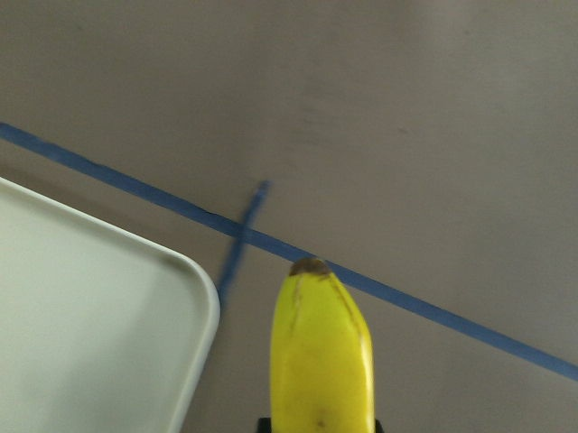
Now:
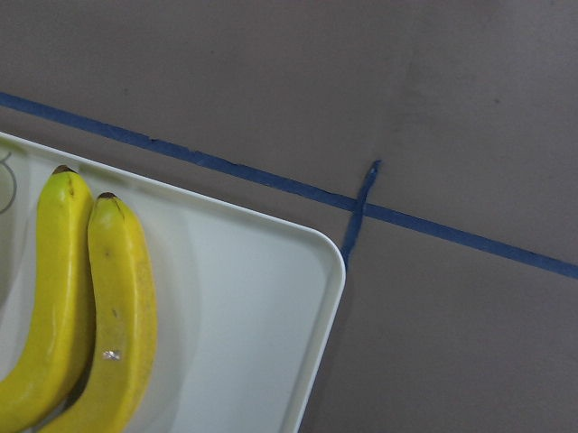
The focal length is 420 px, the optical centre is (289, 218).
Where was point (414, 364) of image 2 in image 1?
out of view
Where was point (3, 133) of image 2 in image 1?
out of view
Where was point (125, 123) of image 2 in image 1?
[21, 124]
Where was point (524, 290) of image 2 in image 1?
[476, 365]
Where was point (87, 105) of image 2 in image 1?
out of view
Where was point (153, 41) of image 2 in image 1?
[68, 32]
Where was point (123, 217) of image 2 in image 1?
out of view
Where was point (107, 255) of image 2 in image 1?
out of view
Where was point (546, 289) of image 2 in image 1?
[502, 366]
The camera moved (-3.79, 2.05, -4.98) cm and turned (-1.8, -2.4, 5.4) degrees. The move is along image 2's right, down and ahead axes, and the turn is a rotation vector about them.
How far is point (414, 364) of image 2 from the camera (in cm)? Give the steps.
Match in image 1: out of view, so can't triangulate
Estimated depth ≈ 31.2 cm
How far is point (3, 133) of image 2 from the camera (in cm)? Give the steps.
Match in image 1: out of view, so can't triangulate
Estimated depth ≈ 30.7 cm
